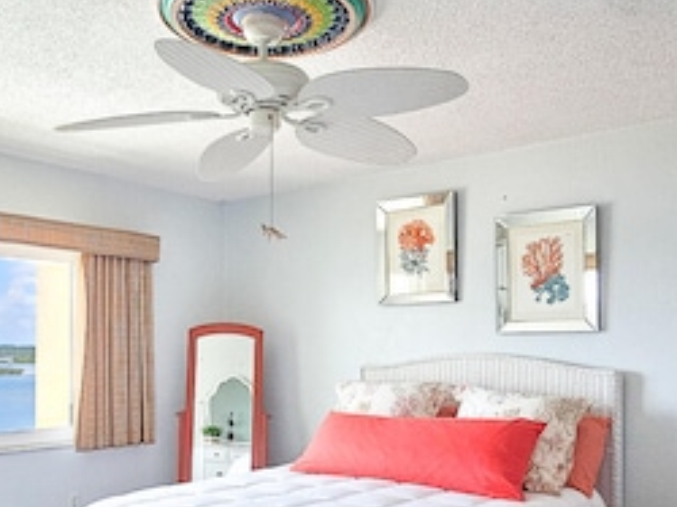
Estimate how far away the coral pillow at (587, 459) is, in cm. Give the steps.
Edges: (597, 413), (581, 493)
Actual size ≈ 36.7 cm
Size in pixels = sqrt((597 - 581)^2 + (493 - 413)^2) = 82 px
Focal length ≈ 750 px
Depth = focal length * actual size / size in pixels = 750 * 36.7 / 82 = 335.7 cm
